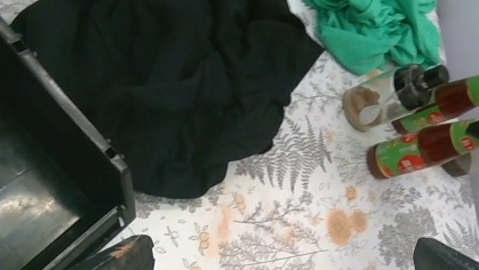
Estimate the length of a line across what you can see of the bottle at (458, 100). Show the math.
Actual size ~ 4.5 cm
Opposite edges: (452, 82), (463, 112)
Apparent size = sqrt((463 - 452)**2 + (112 - 82)**2) = 32 px
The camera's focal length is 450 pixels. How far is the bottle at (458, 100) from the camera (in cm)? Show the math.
Distance from the camera = focal length * actual size / apparent size = 450 * 4.5 / 32 = 63.3 cm
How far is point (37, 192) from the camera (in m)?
0.352
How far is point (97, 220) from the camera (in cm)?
34.3
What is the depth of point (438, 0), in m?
0.941
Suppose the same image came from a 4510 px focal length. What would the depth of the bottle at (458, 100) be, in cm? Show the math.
Distance from the camera = focal length * actual size / apparent size = 4510 * 4.5 / 32 = 634.2 cm
